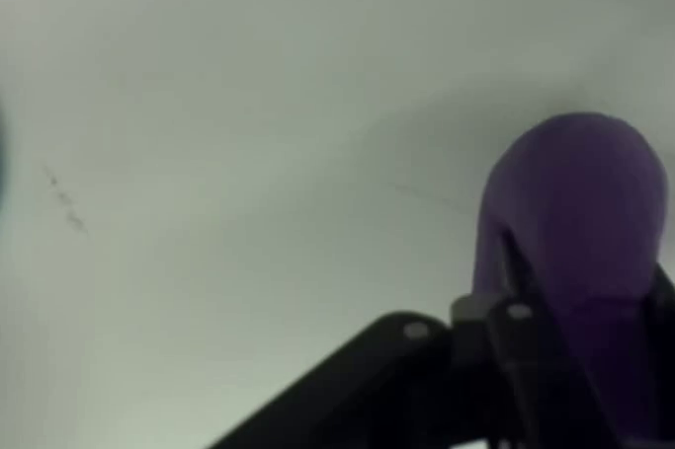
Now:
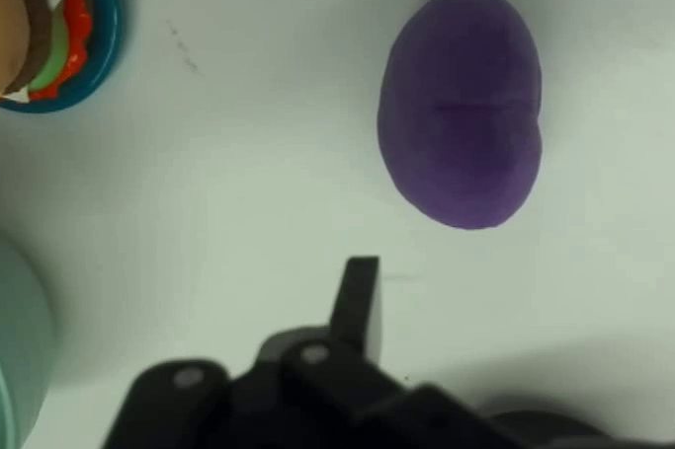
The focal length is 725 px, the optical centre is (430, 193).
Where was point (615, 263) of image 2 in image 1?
out of view
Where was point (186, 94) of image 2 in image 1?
[73, 257]
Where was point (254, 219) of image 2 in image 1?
[167, 413]
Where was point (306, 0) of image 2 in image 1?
[209, 129]
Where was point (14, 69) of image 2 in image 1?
out of view
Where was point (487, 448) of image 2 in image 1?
on the gripper
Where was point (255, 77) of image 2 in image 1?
[154, 230]
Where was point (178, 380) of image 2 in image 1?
on the gripper
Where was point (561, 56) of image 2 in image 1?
hidden
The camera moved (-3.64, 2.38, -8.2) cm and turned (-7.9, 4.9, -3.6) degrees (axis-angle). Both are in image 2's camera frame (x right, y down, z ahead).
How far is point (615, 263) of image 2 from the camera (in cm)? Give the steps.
Match in image 1: out of view, so can't triangulate
Depth ≈ 32.3 cm
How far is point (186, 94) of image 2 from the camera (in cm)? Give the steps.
Match in image 1: (73, 257)
Lens distortion: small
Without the rotation = (73, 257) rotated by (7.9, -4.9, 3.6) degrees = (-8, 132)
Parallax in x = -8 - 186 = -194 px
Pixels from centre = -8 - 430 = -438 px
Depth = (focal length · move right - pixels from centre · move ahead) / parallax = (725 · (-3.64) - (-438) · (-8.2)) / (-194) = (-2639 - 3591.6) / (-194) = -6230.6 / (-194) = 32.1 cm
